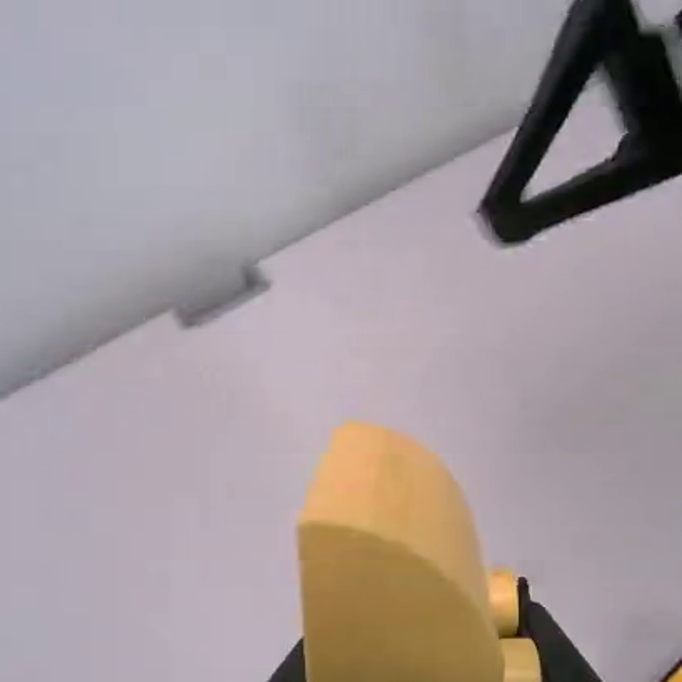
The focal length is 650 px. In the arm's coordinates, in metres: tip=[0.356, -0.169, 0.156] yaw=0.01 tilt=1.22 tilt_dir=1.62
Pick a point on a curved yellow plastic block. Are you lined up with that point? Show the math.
Curved yellow plastic block: pixel (402, 646)
Where the gripper would land, going straight down: (429, 642)
Error right in the image ≈ 0.001 m
Error up in the image ≈ -0.015 m
Image right, in the arm's axes = (cos(yaw), sin(yaw)) = (cos(0.01), sin(0.01)) = (1.000, 0.010)
Image up, in the arm's axes = (-sin(yaw), cos(yaw)) = (-0.010, 1.000)
Move = error right × image right + error up × image up = 0.001 × (1.000, 0.010) + (-0.015) × (-0.010, 1.000) = (0.001, -0.015) m
Target = tip + move = (0.356, -0.169) + (0.001, -0.015) = (0.357, -0.184) m
Length of the move = √(0.001² + (-0.015)²) = 0.015 m
Lined up (within 0.02 m)? 0.015 < 0.02, so yes
